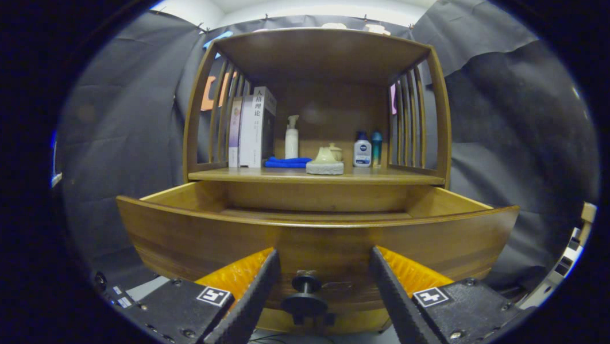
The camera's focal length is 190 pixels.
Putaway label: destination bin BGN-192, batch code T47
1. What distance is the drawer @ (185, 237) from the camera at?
about 153 millimeters
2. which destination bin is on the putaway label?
Bin BGN-192
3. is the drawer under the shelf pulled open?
Yes, the drawer is pulled open.
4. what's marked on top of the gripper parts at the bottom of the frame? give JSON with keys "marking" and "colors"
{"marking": "square fiducial-style tags", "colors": ["black", "white"]}
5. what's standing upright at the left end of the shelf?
Those are books standing upright.
